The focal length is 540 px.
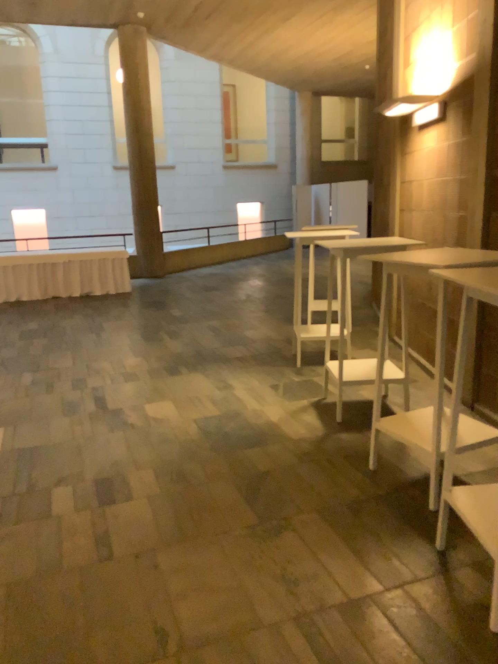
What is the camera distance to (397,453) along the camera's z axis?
2.88 meters

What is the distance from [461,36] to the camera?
11.4 feet

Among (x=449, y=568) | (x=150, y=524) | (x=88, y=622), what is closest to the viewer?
(x=88, y=622)

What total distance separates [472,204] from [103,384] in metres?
3.14

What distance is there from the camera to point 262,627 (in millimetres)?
1902

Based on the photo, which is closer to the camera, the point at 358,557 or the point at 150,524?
the point at 358,557

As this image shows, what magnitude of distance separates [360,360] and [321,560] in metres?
1.96

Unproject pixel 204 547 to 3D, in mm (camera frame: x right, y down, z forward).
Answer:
(-187, 968, 2361)

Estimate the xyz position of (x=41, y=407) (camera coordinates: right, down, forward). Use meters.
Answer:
(-1.55, 0.62, 4.09)

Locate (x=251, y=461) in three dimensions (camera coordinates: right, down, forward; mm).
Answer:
(21, 790, 3133)

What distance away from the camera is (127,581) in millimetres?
2160

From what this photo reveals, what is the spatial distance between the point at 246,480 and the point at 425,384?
1.60 metres

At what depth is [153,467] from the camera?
3102mm

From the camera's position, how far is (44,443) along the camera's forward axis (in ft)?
11.3

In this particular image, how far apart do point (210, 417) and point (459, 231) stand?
7.19 feet

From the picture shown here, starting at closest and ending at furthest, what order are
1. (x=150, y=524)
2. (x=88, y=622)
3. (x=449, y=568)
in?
(x=88, y=622)
(x=449, y=568)
(x=150, y=524)

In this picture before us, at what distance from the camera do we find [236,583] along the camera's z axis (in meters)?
2.13

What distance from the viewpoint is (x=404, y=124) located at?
4.98m

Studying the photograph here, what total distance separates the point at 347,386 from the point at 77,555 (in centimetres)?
211

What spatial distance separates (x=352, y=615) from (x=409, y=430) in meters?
1.08

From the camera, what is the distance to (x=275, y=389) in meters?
4.30
